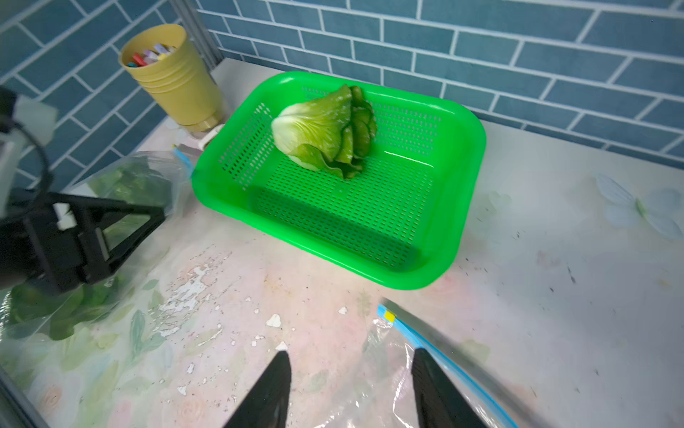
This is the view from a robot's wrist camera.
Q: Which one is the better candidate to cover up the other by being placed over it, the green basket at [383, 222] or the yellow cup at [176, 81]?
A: the green basket
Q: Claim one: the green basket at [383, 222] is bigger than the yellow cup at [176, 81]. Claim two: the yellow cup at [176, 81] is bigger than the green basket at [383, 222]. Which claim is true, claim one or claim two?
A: claim one
